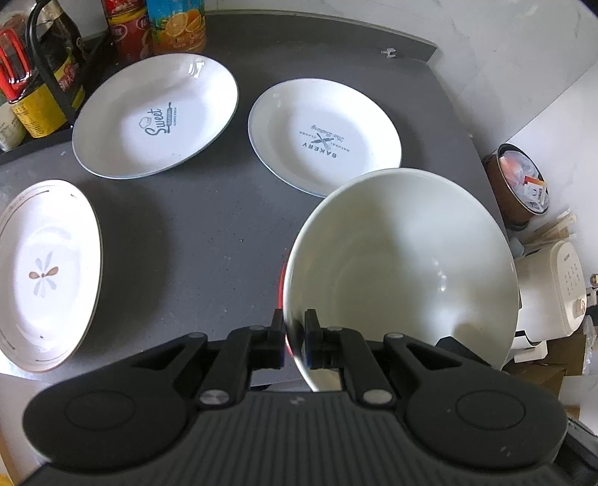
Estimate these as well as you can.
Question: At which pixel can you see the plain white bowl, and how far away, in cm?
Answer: <404, 269>, 18.7 cm

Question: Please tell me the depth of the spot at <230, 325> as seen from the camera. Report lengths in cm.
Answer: 23.1

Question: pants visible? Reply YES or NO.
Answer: NO.

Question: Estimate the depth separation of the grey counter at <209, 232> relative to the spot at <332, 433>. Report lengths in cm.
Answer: 20.4

